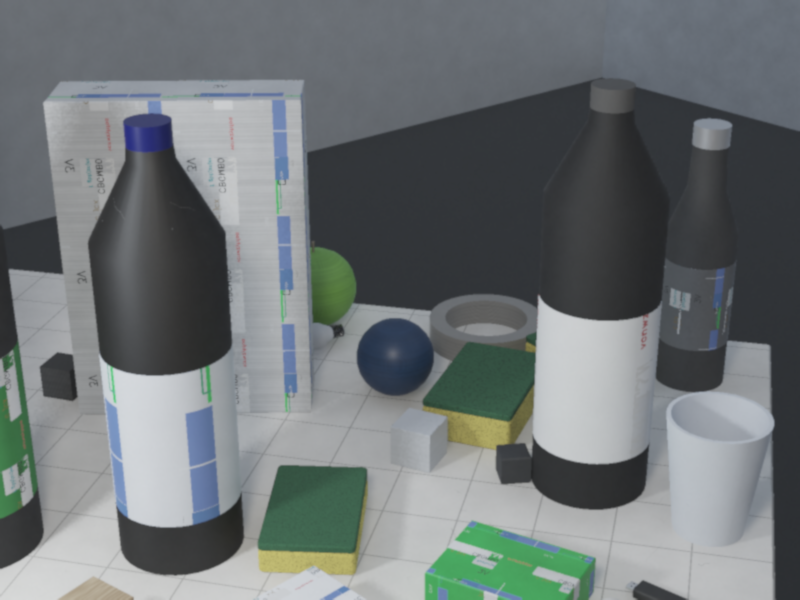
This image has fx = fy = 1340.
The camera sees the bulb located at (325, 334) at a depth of 1227 mm.
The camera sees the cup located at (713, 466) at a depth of 915 mm.
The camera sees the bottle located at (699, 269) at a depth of 1112 mm.
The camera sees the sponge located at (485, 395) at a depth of 1084 mm.
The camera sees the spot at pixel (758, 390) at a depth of 1162 mm.
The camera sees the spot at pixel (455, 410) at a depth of 1069 mm.
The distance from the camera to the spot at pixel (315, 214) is 3733 mm.
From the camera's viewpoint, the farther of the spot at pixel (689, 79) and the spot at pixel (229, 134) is the spot at pixel (689, 79).
